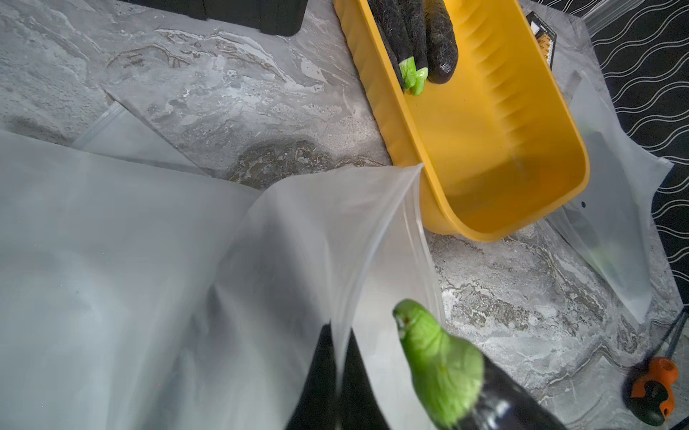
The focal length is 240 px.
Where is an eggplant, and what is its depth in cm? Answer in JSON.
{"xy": [443, 56], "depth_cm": 29.8}
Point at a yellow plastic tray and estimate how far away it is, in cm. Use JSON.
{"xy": [489, 129], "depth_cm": 35.4}
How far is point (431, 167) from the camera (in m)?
0.214
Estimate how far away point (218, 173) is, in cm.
22.3
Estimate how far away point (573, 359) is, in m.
0.315
